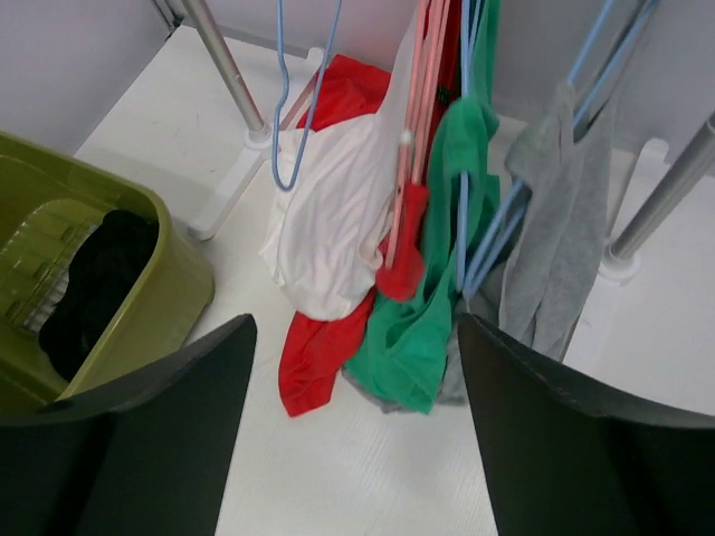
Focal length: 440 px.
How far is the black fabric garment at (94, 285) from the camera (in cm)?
53.7
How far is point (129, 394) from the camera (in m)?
0.081
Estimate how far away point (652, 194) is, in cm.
40.0
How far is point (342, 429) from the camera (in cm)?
51.2
